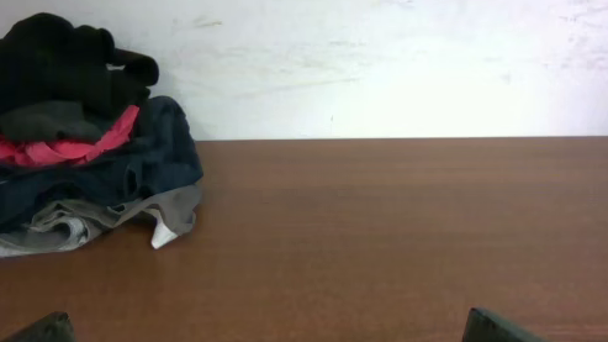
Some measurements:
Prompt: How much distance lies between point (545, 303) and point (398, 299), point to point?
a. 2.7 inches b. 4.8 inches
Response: b

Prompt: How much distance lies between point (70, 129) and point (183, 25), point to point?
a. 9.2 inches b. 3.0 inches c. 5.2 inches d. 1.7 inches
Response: a

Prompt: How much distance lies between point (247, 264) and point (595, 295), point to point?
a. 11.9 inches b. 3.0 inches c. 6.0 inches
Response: a

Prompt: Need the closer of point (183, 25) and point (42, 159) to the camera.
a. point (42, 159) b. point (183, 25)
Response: a

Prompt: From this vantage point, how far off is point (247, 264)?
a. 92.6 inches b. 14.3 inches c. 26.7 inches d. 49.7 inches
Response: b

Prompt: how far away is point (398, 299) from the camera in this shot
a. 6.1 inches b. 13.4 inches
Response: b

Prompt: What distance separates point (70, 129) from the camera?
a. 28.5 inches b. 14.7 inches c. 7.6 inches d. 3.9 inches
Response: b

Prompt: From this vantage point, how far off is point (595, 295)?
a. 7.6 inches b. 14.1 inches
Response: b

